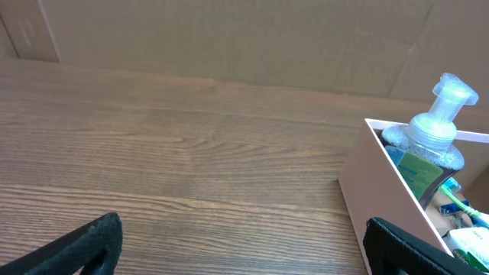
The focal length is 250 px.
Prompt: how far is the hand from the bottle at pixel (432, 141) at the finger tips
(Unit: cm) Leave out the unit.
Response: 24.5

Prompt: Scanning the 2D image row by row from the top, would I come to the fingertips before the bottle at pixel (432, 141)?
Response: no

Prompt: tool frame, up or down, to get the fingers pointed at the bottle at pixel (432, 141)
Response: down

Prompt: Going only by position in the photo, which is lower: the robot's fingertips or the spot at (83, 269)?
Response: the spot at (83, 269)

